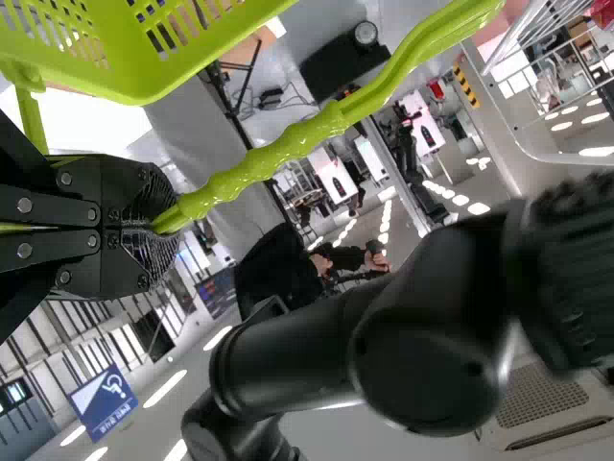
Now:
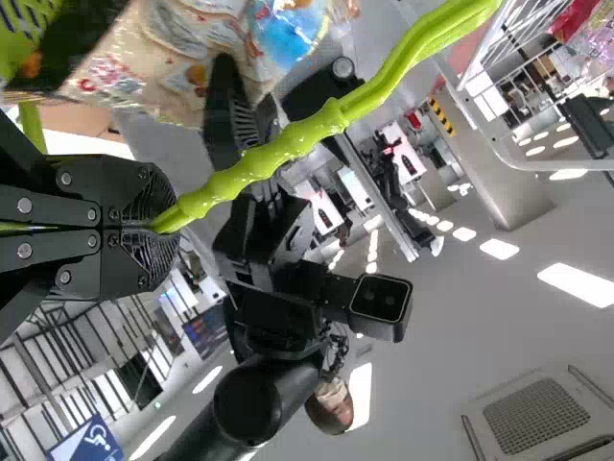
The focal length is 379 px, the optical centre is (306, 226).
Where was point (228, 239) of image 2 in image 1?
moved
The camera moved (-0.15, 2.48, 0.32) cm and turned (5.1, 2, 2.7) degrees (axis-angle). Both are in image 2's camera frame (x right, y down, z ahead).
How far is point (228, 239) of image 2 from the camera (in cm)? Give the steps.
In image 1: it moved, so can't triangulate
Estimated depth ≈ 27.6 cm
